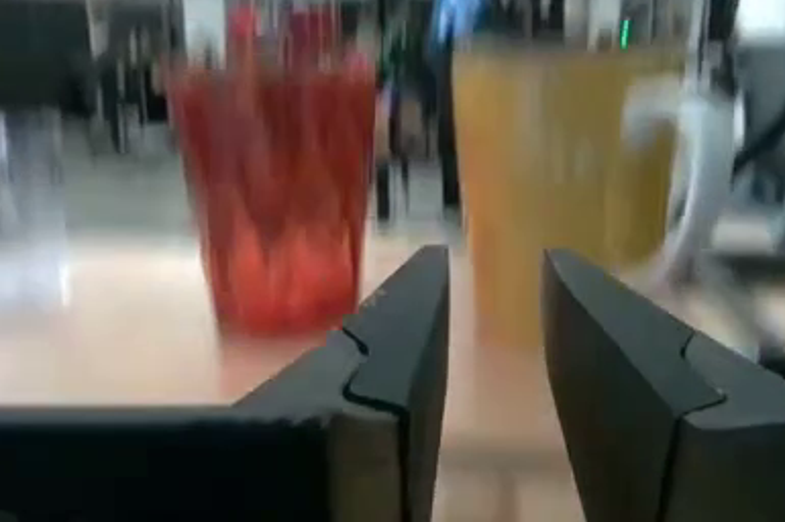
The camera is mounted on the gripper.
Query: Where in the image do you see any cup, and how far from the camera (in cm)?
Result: 274,190, 26.0 cm
